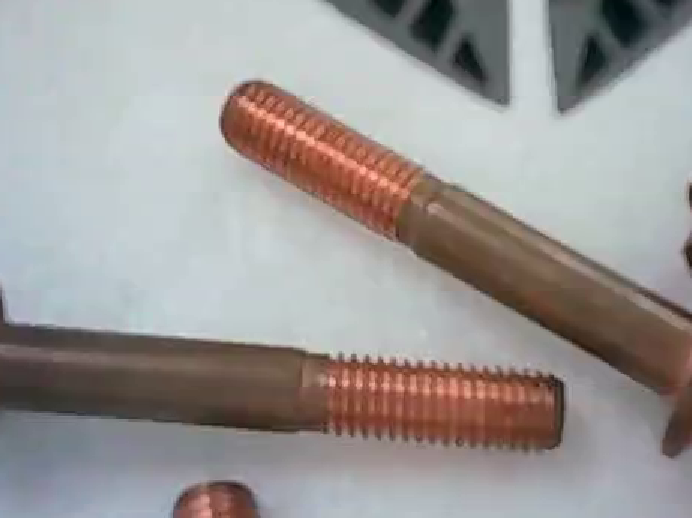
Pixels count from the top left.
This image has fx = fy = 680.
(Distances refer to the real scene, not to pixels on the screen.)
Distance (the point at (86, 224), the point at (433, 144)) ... 9.5 cm
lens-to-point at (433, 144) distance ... 17.4 cm
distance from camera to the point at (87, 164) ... 17.4 cm
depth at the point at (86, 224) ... 18.1 cm
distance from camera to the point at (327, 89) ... 16.7 cm
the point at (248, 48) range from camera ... 16.2 cm
